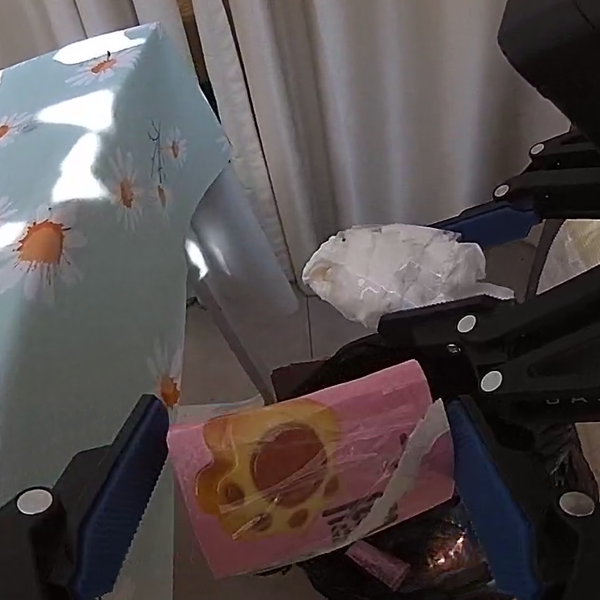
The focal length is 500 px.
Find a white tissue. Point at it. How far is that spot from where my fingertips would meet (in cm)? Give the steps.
Where the fingertips would meet: pixel (302, 407), depth ≈ 13.1 cm
White tissue: pixel (374, 271), depth ≈ 19.8 cm
Forward = object depth − fingertip depth = 19.8 − 13.1 = 6.7 cm
Right of the fingertips ≈ 2.9 cm
Down from the fingertips ≈ -3.7 cm
Straight-line distance = √(forward² + right² + down²) = √(6.7² + 2.9² + (-3.7)²) = 8.2 cm
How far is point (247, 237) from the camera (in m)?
0.581
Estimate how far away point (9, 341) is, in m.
0.169
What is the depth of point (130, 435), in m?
0.100
